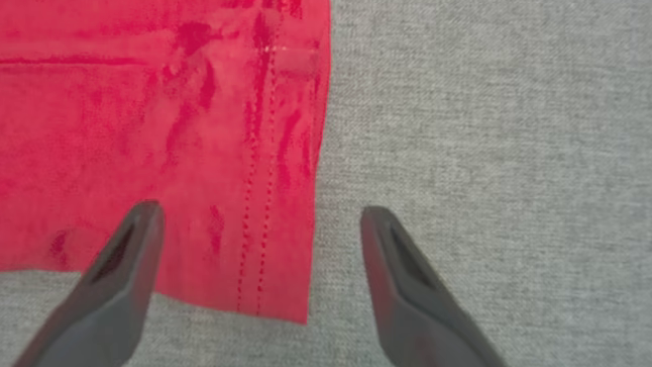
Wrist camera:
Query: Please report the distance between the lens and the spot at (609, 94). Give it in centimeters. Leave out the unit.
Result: 15.3
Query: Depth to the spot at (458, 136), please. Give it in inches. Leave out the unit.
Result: 5.8
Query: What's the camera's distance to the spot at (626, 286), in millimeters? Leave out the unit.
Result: 146
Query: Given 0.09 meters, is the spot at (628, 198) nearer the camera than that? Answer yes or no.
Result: No
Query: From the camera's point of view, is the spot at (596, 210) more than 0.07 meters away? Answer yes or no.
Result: Yes
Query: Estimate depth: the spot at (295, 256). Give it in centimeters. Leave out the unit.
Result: 13.8
